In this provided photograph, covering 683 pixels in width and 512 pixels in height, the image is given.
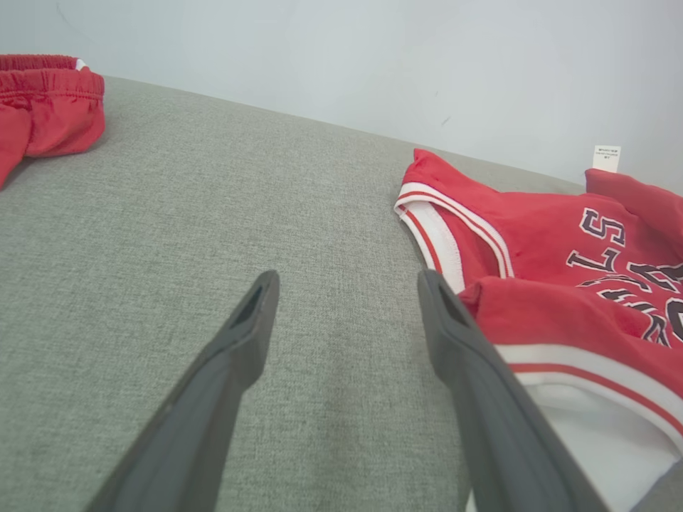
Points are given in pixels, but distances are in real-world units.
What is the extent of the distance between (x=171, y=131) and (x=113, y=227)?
13.3cm

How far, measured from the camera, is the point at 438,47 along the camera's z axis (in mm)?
529

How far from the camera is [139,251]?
18.3 centimetres

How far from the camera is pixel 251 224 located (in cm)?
21.8

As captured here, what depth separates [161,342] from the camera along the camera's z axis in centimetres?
15.2

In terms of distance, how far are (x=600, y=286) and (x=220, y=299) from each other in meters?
0.25

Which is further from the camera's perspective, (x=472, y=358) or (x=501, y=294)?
(x=501, y=294)

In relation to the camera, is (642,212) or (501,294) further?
(642,212)

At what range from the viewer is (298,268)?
0.654 feet

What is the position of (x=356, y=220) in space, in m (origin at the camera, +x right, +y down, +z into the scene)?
(0.010, -0.025, 0.246)

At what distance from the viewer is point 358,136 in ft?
1.32

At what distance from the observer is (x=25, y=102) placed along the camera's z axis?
0.725ft

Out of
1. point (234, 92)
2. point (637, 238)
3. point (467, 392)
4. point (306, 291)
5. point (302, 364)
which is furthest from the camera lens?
point (234, 92)

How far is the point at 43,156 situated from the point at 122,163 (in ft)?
0.15

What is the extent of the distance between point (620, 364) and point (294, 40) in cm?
55.6

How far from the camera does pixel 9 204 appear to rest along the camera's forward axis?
186 millimetres

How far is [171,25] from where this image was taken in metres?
0.49

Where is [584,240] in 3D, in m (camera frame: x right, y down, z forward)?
(0.189, -0.013, 0.260)

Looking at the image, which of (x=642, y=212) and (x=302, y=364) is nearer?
(x=302, y=364)

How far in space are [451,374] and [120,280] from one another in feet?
0.54

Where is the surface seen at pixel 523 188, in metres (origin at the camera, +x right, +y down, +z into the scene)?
(0.209, -0.077, 0.390)

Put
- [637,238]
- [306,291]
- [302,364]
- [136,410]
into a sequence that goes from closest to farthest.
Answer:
[136,410], [302,364], [306,291], [637,238]

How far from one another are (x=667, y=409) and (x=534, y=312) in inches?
3.25
